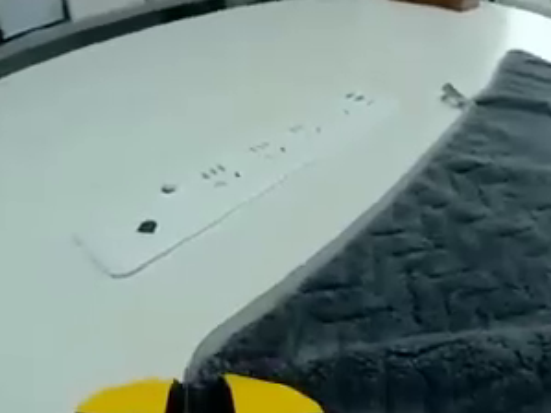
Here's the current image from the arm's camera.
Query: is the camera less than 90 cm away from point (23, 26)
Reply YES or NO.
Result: NO.
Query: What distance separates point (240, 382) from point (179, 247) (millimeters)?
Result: 96
